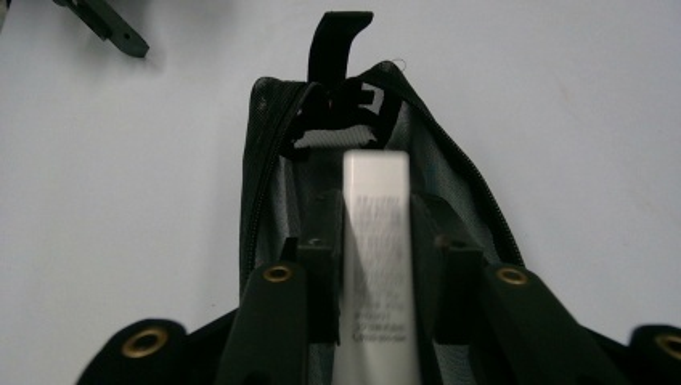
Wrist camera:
Q1. distance from camera to the white stick located at x=378, y=241, in metres?
A1. About 0.09 m.

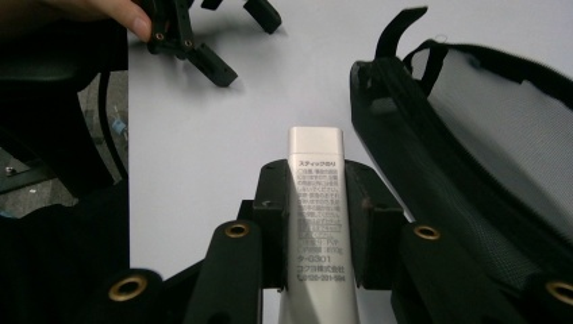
Q2. distance from camera to the counter located at x=223, y=147, in metres?
A2. About 0.23 m.

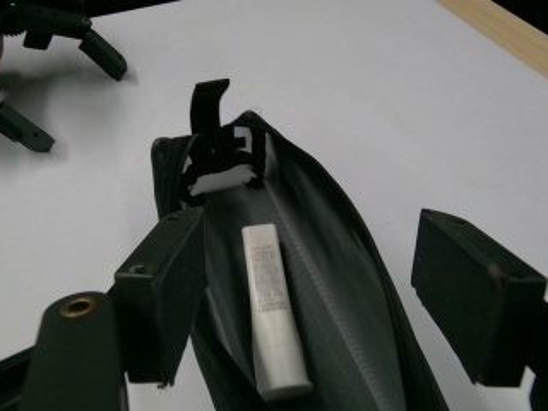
Q3. distance from camera to the white tube located at x=271, y=309, in metres?
A3. About 0.19 m.

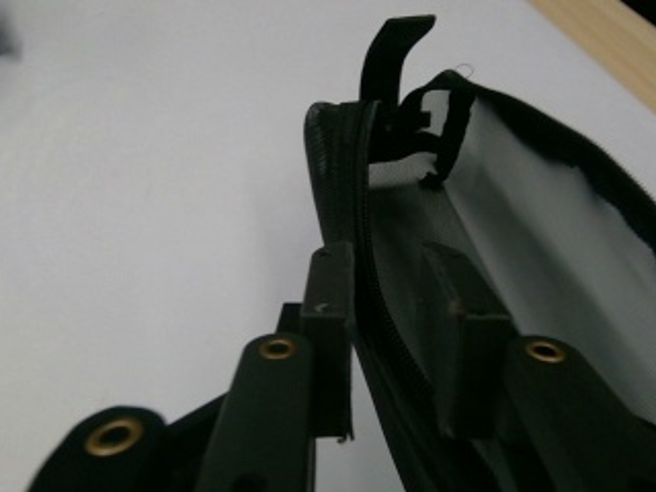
Q4. distance from camera to the point at x=218, y=44, in metres?
A4. About 0.29 m.

